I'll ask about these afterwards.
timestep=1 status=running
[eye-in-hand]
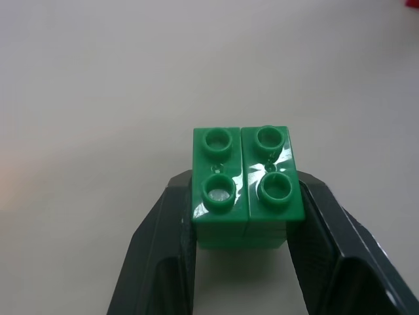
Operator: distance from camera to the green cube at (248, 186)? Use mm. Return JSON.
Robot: {"estimate_mm": 77}
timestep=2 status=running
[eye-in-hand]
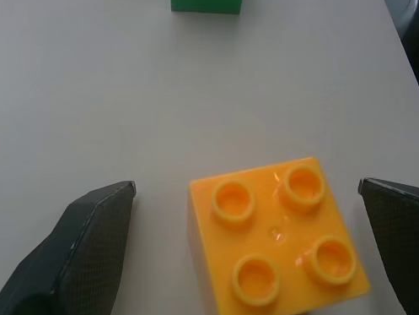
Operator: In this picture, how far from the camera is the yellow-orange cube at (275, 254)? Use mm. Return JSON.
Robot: {"estimate_mm": 74}
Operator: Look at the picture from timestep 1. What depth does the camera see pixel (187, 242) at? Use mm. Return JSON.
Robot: {"estimate_mm": 66}
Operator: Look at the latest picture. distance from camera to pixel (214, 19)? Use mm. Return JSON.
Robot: {"estimate_mm": 144}
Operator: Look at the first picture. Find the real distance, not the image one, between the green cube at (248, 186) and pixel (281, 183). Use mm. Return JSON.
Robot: {"estimate_mm": 10}
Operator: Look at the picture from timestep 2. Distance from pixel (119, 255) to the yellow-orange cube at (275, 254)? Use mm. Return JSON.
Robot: {"estimate_mm": 38}
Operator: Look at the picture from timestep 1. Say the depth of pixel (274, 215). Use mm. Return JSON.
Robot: {"estimate_mm": 73}
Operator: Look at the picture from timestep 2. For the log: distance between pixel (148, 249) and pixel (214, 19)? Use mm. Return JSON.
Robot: {"estimate_mm": 101}
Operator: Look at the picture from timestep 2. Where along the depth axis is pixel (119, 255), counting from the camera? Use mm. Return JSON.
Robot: {"estimate_mm": 82}
